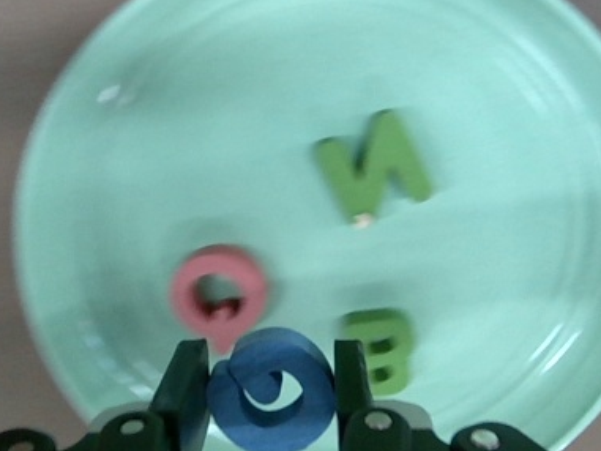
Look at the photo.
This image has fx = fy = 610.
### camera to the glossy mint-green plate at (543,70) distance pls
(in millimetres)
186 mm from the camera.

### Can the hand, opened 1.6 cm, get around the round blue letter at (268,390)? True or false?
false

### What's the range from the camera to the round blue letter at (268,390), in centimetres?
That's 14.9 cm.

